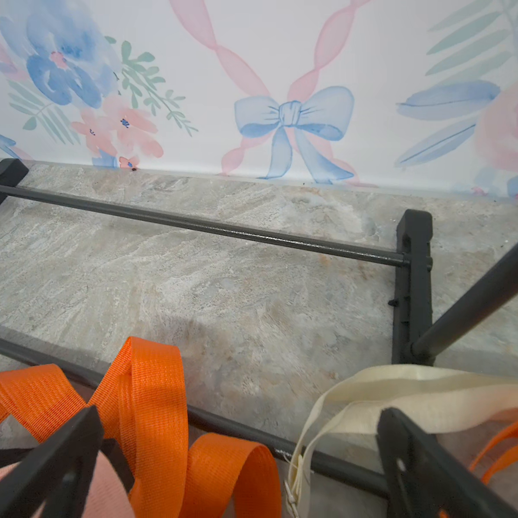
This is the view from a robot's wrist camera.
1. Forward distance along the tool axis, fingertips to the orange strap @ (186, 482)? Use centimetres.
The along-axis distance from the fingertips to the orange strap @ (186, 482) works out to 4.2 centimetres.
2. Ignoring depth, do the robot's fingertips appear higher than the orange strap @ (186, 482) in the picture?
Yes.
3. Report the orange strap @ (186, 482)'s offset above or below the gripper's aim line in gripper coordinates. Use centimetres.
For the arm to point straight at the orange strap @ (186, 482), its up/down shift in the gripper frame is 11.1 centimetres down.
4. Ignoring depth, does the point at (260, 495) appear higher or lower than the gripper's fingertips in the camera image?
In the camera image, the point at (260, 495) appears lower than the gripper's fingertips.
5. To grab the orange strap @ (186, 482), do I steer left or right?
Compared with the jaws, the orange strap @ (186, 482) is off to the left.
